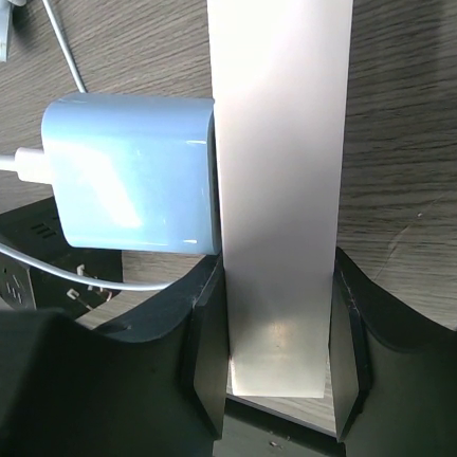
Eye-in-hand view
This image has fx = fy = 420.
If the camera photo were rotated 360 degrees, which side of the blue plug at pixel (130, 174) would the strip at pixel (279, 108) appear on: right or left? right
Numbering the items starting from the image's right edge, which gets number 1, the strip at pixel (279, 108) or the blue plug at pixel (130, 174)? the strip
